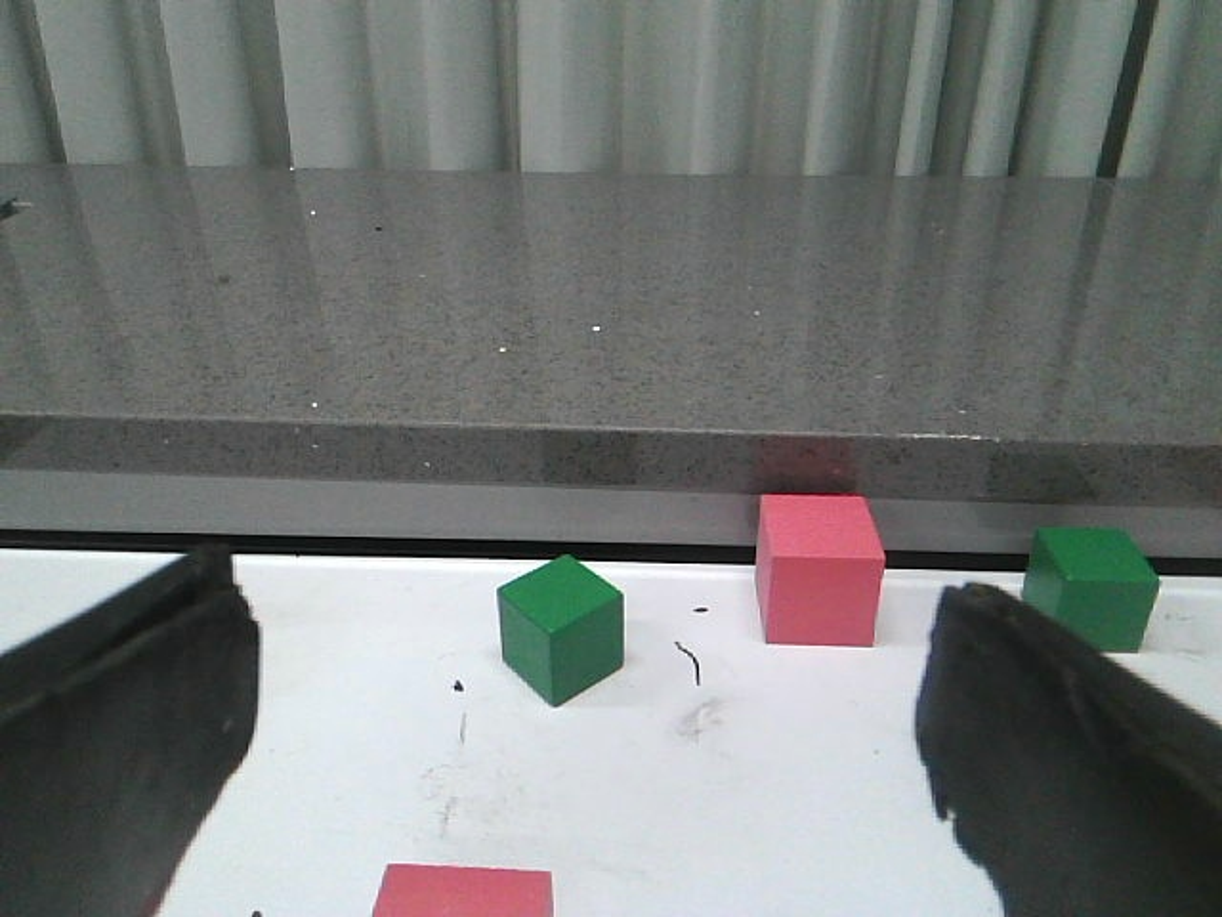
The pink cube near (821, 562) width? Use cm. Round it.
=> about 7 centimeters
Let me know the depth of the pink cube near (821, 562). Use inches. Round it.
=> about 19 inches
